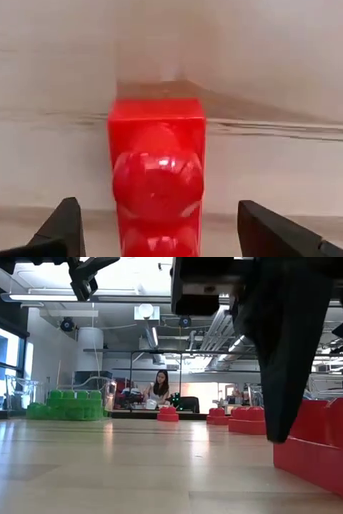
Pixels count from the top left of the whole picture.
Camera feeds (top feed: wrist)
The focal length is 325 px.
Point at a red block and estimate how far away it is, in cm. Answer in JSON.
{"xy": [154, 206], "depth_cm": 9.6}
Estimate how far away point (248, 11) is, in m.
0.10
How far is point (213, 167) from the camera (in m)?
0.13
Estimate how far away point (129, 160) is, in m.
0.10
